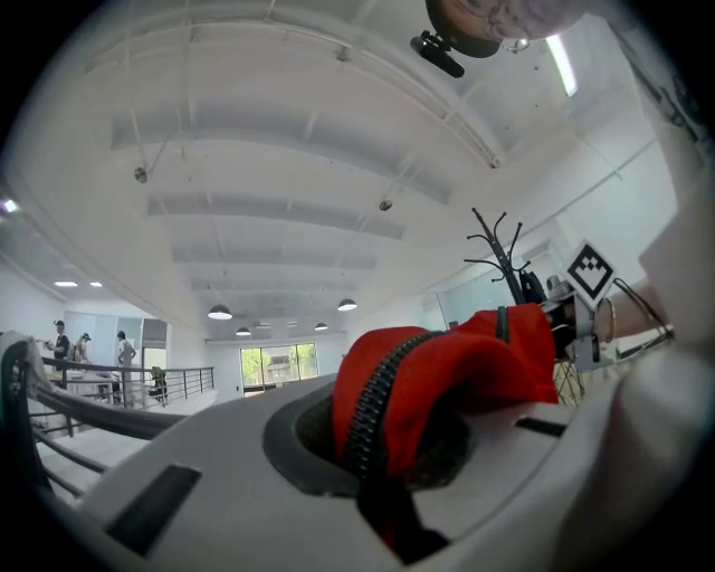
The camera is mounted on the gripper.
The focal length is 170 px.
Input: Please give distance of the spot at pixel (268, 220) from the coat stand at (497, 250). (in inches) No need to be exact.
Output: It's about 140 inches.
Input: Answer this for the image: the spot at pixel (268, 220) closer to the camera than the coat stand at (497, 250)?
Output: no
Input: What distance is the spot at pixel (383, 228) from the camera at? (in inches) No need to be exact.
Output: It's roughly 157 inches from the lens.
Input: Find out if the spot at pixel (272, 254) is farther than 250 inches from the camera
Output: no
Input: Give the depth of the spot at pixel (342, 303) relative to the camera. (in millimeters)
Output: 4439 millimeters.
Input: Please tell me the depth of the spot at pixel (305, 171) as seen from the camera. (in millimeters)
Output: 2299 millimeters or so.
